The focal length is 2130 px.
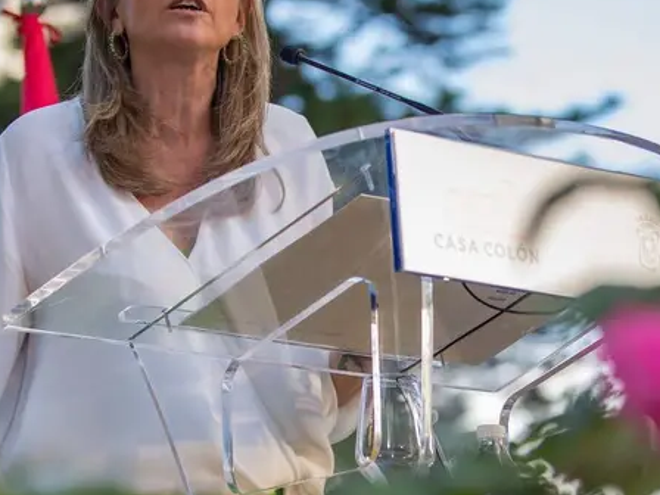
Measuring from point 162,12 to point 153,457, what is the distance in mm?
594

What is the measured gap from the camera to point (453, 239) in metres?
1.68

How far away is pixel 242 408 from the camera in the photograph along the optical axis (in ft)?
7.09

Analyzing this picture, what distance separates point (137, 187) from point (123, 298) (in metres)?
0.53

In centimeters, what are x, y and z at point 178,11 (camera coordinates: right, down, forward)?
(-18, -28, 255)

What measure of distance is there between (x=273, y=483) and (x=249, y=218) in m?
0.28

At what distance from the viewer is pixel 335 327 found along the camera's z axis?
77.7 inches

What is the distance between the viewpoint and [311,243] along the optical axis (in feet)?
6.18

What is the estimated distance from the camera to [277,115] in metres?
2.67

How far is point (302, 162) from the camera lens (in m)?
1.97

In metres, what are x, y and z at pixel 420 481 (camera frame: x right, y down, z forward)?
(0.03, 0.07, 0.65)

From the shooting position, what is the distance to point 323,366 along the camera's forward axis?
2.03 m

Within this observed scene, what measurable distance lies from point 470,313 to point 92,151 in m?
0.74

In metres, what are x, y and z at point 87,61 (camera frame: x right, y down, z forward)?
(-0.30, -0.23, 2.69)

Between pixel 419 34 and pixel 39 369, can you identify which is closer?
pixel 39 369

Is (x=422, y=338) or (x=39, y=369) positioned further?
(x=39, y=369)

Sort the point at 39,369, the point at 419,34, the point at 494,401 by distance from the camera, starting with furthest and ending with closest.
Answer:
1. the point at 419,34
2. the point at 39,369
3. the point at 494,401

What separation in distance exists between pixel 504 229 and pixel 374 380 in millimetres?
296

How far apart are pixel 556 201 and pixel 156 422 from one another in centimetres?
164

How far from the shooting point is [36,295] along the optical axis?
6.37ft

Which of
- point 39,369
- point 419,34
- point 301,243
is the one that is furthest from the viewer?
point 419,34

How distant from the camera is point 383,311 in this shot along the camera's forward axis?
1.94m
